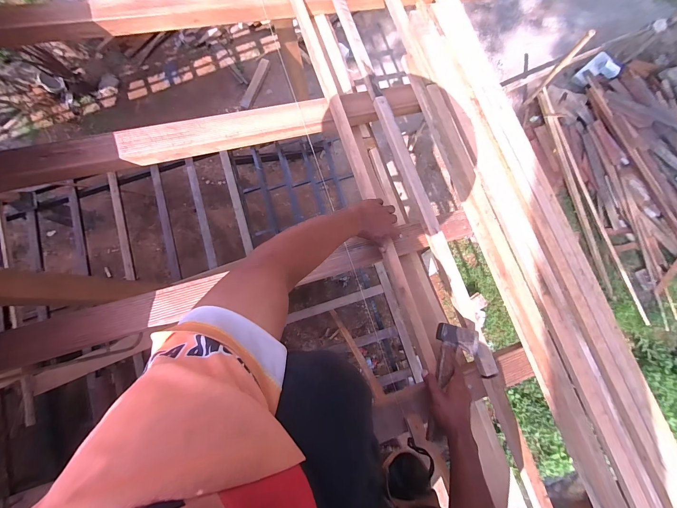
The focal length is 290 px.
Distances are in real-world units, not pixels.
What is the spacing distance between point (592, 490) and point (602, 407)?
179 millimetres

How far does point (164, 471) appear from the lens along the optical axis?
144mm

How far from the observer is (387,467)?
48.1 centimetres

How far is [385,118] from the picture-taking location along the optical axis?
0.778 metres

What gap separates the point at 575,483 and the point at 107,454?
1.047 metres

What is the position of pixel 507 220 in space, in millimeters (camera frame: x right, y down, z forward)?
(453, -88, 782)

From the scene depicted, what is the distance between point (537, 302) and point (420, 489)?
0.518m

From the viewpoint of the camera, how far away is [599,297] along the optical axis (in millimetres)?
758

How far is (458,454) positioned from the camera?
0.499 meters

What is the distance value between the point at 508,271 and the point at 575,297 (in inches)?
7.57

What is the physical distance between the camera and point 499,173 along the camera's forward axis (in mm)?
788

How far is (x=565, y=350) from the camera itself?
720 mm

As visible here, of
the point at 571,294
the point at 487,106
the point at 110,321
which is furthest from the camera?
the point at 487,106

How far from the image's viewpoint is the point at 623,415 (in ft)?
2.316

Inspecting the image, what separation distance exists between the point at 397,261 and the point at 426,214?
0.164 metres

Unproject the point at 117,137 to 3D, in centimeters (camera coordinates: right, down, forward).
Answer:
(-51.0, -26.8, 67.3)

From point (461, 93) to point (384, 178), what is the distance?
13.42 inches

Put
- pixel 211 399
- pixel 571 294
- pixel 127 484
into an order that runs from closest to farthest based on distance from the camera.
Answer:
pixel 127 484 < pixel 211 399 < pixel 571 294

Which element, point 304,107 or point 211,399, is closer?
point 211,399

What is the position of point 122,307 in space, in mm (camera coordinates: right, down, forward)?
(-438, 108, 592)

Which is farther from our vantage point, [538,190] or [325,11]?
[325,11]

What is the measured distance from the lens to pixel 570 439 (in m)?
0.673

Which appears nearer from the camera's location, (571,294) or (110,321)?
(110,321)
